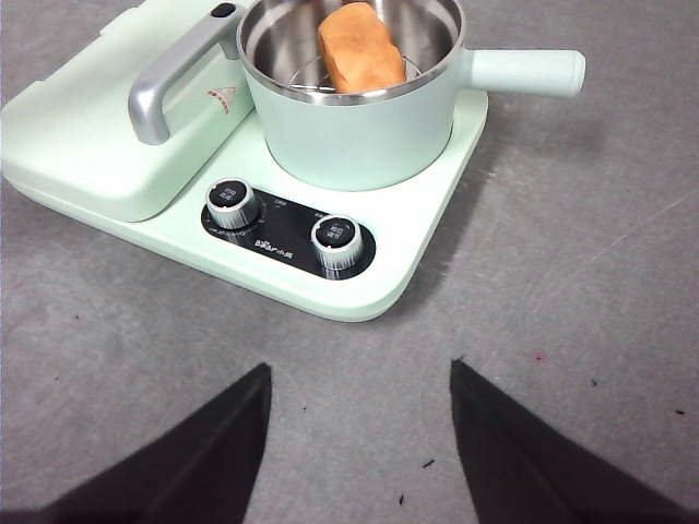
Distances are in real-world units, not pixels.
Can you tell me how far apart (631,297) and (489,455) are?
323mm

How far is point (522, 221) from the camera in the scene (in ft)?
1.34

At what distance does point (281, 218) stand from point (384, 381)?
0.448ft

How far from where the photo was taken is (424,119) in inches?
13.05

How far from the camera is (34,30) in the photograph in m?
0.63

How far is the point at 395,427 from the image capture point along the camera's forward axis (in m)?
0.32

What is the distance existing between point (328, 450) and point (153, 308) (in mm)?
178

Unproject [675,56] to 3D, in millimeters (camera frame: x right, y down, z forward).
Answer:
(334, -215, 518)

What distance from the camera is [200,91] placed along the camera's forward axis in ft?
1.26

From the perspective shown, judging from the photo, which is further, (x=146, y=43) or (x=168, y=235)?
(x=146, y=43)

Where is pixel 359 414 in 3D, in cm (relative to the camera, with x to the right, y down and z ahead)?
(0.1, 10.3, 32.8)

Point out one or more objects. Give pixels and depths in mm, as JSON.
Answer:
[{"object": "orange-brown potato", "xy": [360, 47], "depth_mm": 330}]

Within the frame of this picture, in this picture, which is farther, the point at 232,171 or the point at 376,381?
the point at 232,171

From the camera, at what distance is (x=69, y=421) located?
0.34m

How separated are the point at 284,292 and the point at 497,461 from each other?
249mm

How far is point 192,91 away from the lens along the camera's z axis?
0.38m

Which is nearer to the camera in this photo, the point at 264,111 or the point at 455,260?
the point at 264,111

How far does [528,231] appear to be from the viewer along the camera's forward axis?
0.40 metres
